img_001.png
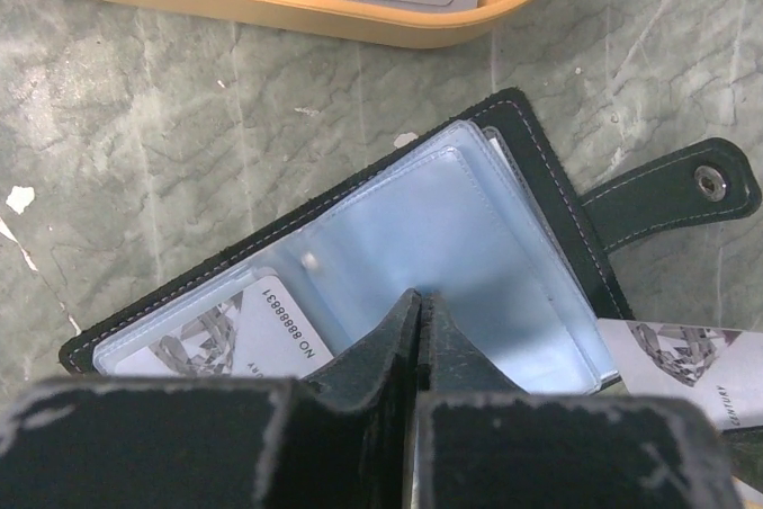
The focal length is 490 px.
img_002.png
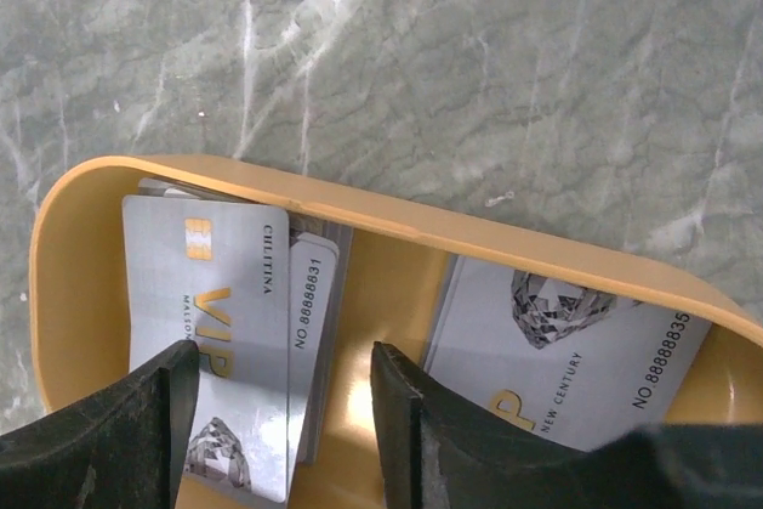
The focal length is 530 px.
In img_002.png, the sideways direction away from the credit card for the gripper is right.
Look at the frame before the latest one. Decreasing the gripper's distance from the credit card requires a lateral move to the right.
